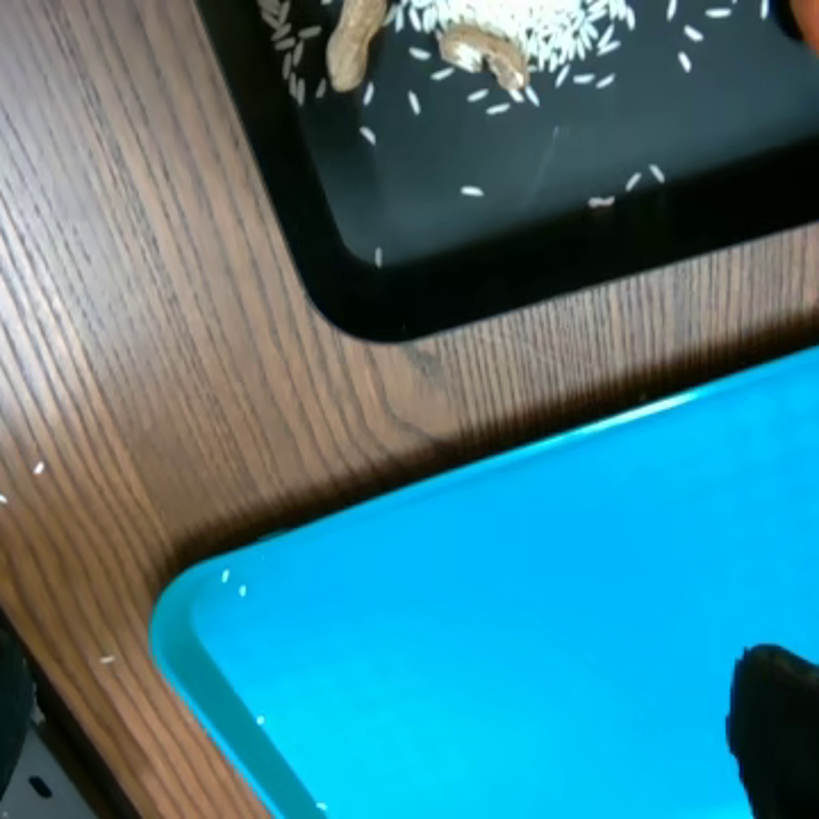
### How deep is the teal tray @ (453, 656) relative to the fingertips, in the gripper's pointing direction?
approximately 17.8 cm

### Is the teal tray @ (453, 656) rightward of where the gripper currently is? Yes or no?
yes

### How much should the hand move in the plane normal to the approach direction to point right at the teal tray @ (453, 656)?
right 3.2 cm, then down 17.1 cm

